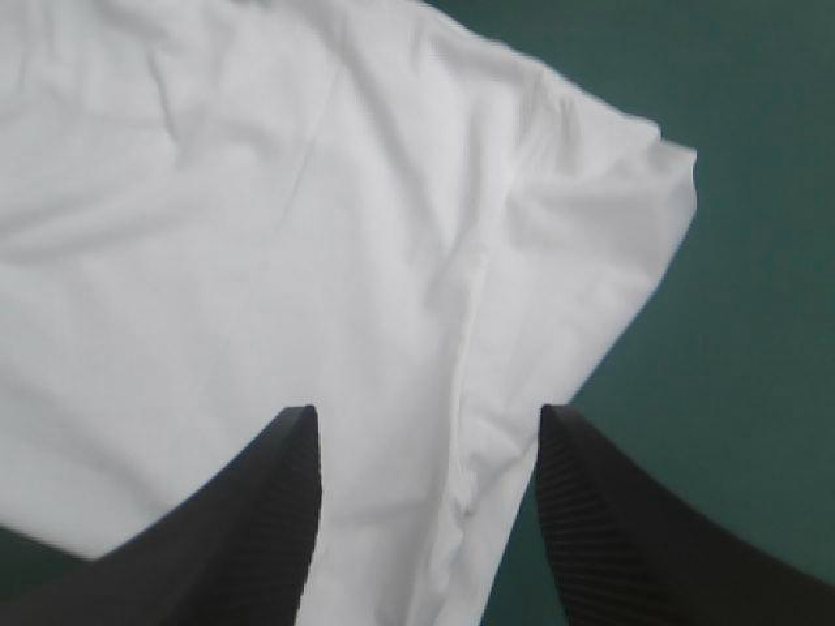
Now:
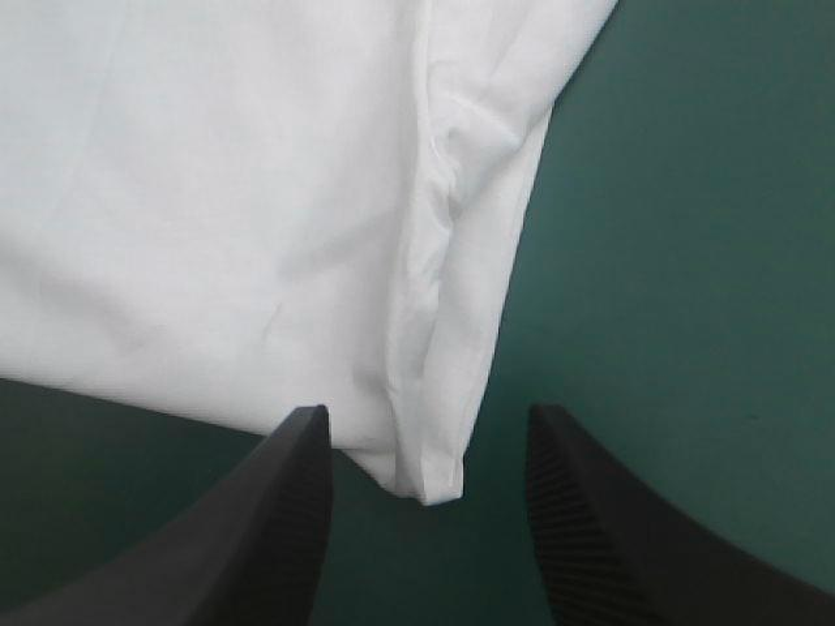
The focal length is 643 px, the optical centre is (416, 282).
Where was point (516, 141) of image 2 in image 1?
[519, 453]
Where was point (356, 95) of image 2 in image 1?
[407, 395]
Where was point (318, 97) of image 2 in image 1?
[379, 391]
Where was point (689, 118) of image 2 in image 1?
[646, 452]
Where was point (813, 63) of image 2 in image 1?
[739, 426]
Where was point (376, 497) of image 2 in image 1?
out of view
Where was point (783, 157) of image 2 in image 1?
[710, 495]
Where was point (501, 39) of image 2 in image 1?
[515, 378]
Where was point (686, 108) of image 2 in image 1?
[644, 444]
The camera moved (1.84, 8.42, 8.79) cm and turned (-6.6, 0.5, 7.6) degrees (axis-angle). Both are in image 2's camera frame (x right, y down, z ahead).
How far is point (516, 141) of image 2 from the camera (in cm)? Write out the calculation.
Match in image 1: (519, 453)
Lens distortion: small
With the camera's turn undone = (519, 453) rotated by (6.6, -0.5, -7.6) degrees = (527, 361)
Shift in y = 361 - 141 = 220 px
Pixels from centre = 361 - 282 = 79 px
Depth = (focal length * move down - pixels from centre * move ahead) / shift = (643 * 8.42 - 79 * 8.79) / 220 = (5414.06 - 694.41) / 220 = 4719.65 / 220 = 21.5 cm
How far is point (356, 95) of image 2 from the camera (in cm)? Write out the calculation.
Match in image 1: (407, 395)
Lens distortion: small
With the camera's turn undone = (407, 395) rotated by (6.6, -0.5, -7.6) degrees = (412, 321)
Shift in y = 321 - 95 = 226 px
Pixels from centre = 321 - 282 = 39 px
Depth = (focal length * move down - pixels from centre * move ahead) / shift = (643 * 8.42 - 39 * 8.79) / 226 = (5414.06 - 342.81) / 226 = 5071.25 / 226 = 22.4 cm
